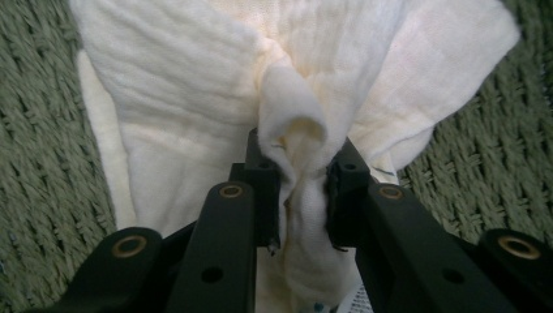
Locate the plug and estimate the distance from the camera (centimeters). Not in this picture
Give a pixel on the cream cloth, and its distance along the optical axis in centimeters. (196,98), 9.7 cm
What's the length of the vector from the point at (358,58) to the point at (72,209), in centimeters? 12.0
